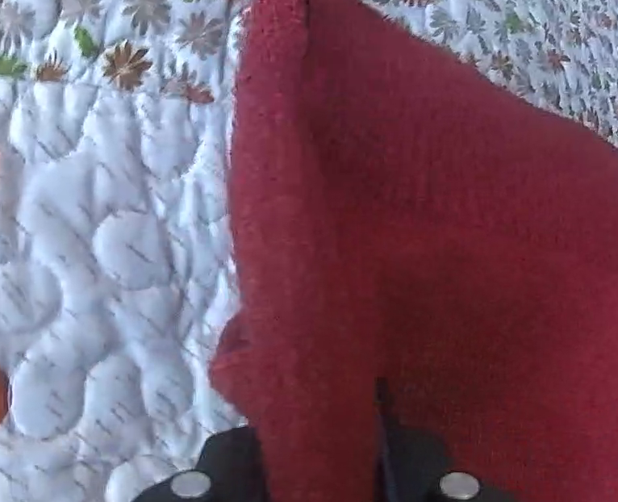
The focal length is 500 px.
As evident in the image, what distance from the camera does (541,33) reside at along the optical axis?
0.717 feet

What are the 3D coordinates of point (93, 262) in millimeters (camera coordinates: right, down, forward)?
(-51, 2, 111)

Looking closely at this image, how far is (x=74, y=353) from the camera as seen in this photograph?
0.105 m

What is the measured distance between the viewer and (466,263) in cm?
15.6

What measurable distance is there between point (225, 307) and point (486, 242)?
9.0 centimetres

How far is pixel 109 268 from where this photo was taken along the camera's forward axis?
4.45 inches

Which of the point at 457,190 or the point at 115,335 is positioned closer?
the point at 115,335

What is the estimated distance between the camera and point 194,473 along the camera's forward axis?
0.261 ft

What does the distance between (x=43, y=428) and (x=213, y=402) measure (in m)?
0.049

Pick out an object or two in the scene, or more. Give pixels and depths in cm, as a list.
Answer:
- quilted bedspread (64,227): 10.5 cm

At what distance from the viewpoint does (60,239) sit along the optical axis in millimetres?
104

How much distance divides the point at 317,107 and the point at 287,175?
3.3 centimetres

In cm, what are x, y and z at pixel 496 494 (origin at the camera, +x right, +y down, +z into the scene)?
(3.1, 4.1, 7.2)

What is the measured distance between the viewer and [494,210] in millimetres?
164

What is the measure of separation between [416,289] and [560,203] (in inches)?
3.41

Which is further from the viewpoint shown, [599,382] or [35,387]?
[599,382]

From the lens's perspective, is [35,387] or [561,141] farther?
[561,141]

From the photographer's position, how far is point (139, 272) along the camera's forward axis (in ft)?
0.391
